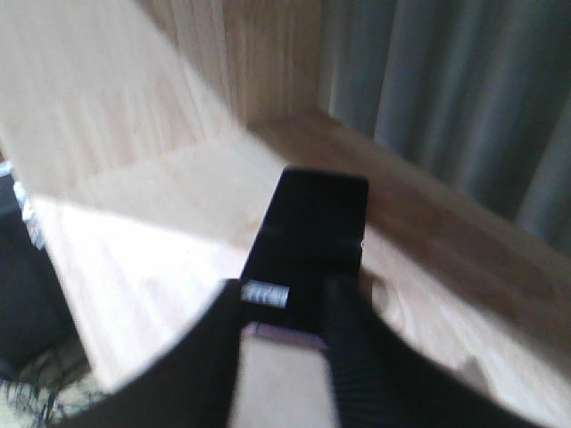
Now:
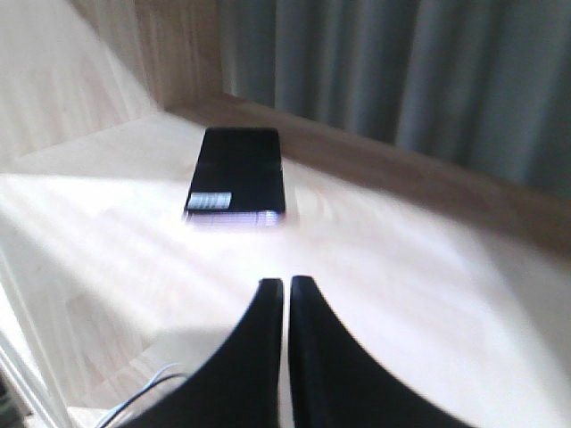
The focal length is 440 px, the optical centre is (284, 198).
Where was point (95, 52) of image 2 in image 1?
[172, 69]
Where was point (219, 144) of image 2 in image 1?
[293, 197]
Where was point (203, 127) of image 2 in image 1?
[283, 163]
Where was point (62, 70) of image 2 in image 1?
[134, 90]
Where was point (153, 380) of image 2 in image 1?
hidden
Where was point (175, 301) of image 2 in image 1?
out of view
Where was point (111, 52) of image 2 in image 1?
[191, 68]
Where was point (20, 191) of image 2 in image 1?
[72, 230]
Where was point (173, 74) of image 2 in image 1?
[261, 89]
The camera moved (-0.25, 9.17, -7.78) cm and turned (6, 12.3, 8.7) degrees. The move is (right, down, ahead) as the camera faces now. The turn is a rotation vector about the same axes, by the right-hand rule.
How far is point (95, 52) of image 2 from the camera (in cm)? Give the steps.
Match in image 1: (172, 69)
Lens distortion: small
Without the rotation = (172, 69) rotated by (-6, -12.3, -8.7) degrees = (52, 136)
Shift in y = 136 − 52 = 84 px
Pixels from centre = 136 − 198 = -62 px
Depth = (focal length × move down − pixels from centre × move ahead) ÷ shift = (440 × 9.17 − (-62) × (-7.78)) ÷ 84 = (4034.8 − 482.36) ÷ 84 = 3552.44 ÷ 84 = 42.3 cm
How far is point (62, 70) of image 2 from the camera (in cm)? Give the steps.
Match in image 1: (134, 90)
Lens distortion: small
Without the rotation = (134, 90) rotated by (-6, -12.3, -8.7) degrees = (10, 162)
Shift in y = 162 − 70 = 92 px
Pixels from centre = 162 − 198 = -36 px
Depth = (focal length × move down − pixels from centre × move ahead) ÷ shift = (440 × 9.17 − (-36) × (-7.78)) ÷ 92 = (4034.8 − 280.08) ÷ 92 = 3754.72 ÷ 92 = 40.8 cm
